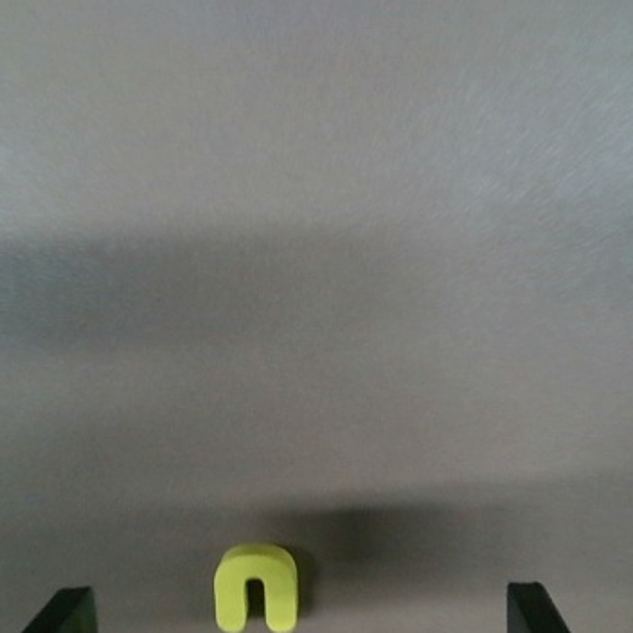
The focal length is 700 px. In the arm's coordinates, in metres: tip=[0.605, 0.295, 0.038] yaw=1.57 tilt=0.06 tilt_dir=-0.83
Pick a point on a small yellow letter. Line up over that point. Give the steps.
Small yellow letter: at (267, 563)
Spot straight below the gripper: (317, 523)
Offset right in the picture ≈ -0.014 m
Offset up in the picture ≈ -0.009 m
Picture right, in the arm's axes = (cos(yaw), sin(yaw)) = (cos(1.57), sin(1.57)) = (0.001, 1.000)
Picture up, in the arm's axes = (-sin(yaw), cos(yaw)) = (-1.000, 0.001)
Move = offset right × picture right + offset up × picture up = -0.014 × (0.001, 1.000) + (-0.009) × (-1.000, 0.001) = (0.009, -0.014) m
Goal = tip + move = (0.605, 0.295) + (0.009, -0.014) = (0.614, 0.281) m
Distance to move = √(0.009² + (-0.014)²) = 0.017 m
Lined up to begin with (within 0.02 m)? 0.017 < 0.02, so yes
